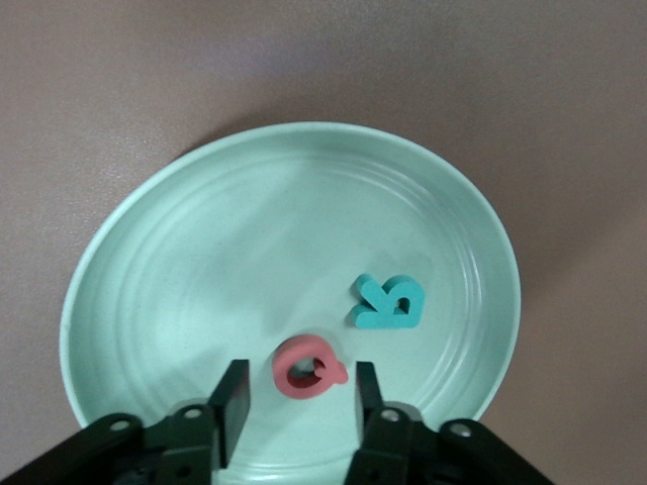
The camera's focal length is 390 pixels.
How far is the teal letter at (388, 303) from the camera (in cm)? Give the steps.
Physical span ≈ 2.4 cm
Edge pixels: (388, 328), (389, 279)
Apparent span = sqrt((389 - 388)^2 + (328 - 279)^2) = 49 px
Depth = focal length * physical span / apparent span = 390 * 2.4 / 49 = 19.1 cm
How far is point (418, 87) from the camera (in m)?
0.169
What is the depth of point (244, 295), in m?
0.180
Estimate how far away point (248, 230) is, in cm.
17.0
